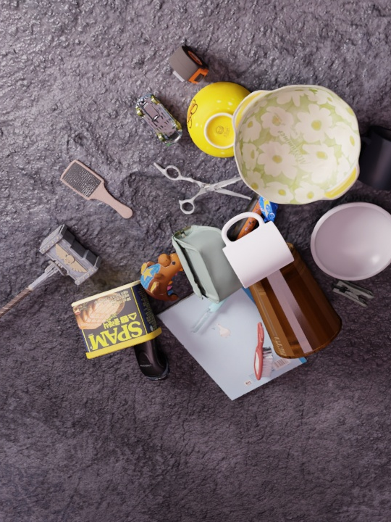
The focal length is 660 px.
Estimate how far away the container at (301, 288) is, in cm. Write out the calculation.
Edges: (288, 244), (341, 329)
Real span ≈ 17.6 cm
Span in pixels = √((341 - 288)² + (329 - 244)²) = 100 px
Distance = focal length × real span / span in pixels = 660 × 17.6 / 100 = 116.2 cm
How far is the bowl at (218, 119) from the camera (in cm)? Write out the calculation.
Edges: (226, 81), (207, 154)
Real span ≈ 11.7 cm
Span in pixels = √((226 - 207)² + (154 - 81)²) = 75 px
Distance = focal length × real span / span in pixels = 660 × 11.7 / 75 = 103.0 cm
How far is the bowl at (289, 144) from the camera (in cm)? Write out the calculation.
Edges: (233, 144), (361, 144)
Real span ≈ 19.4 cm
Span in pixels = 361 - 233 = 128 px
Distance = focal length × real span / span in pixels = 660 × 19.4 / 128 = 100.0 cm
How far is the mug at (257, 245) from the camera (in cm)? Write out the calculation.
Edges: (235, 215), (269, 275)
Real span ≈ 11.1 cm
Span in pixels = √((269 - 235)² + (275 - 215)²) = 69 px
Distance = focal length × real span / span in pixels = 660 × 11.1 / 69 = 106.2 cm
